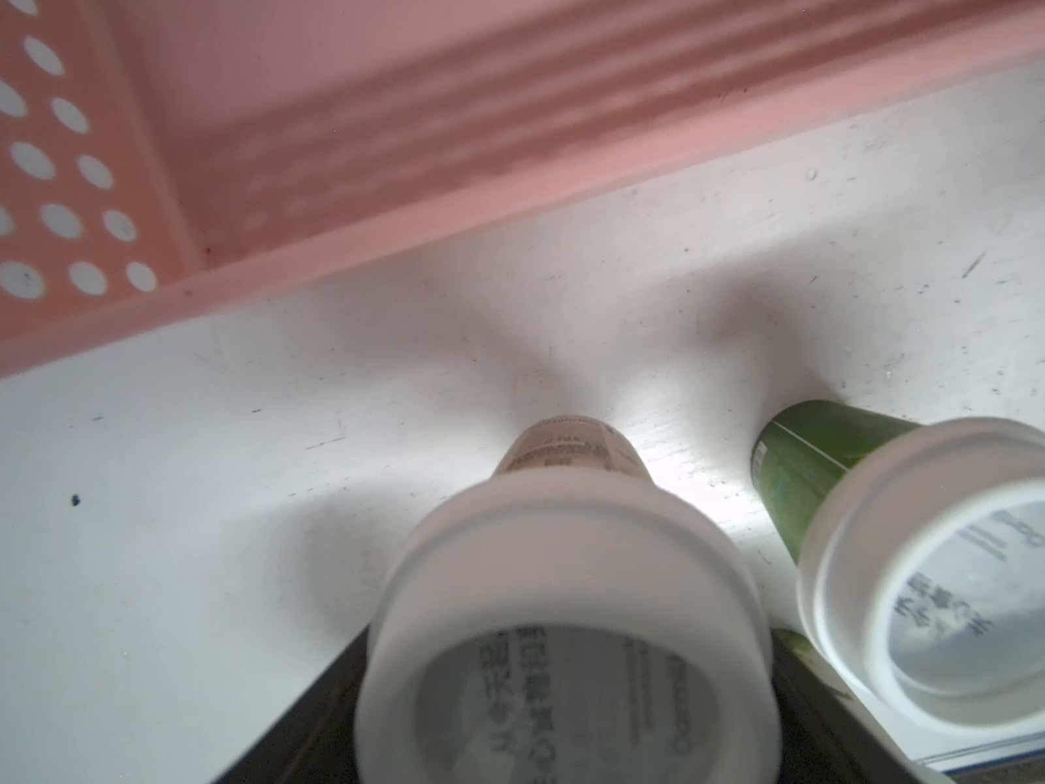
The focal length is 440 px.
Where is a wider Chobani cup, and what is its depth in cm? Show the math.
Position in the image: (968, 551)
Edge pixels: (930, 726), (961, 419)
Size in the image = √((961 − 930)² + (726 − 419)²) = 309 px
Actual size ≈ 6.7 cm
Depth = focal length × actual size / size in the image = 440 × 6.7 / 309 = 9.5 cm
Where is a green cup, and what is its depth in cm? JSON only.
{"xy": [820, 436], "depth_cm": 14.0}
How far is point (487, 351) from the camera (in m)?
0.165
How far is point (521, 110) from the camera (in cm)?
14.5
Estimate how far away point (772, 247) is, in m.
0.156
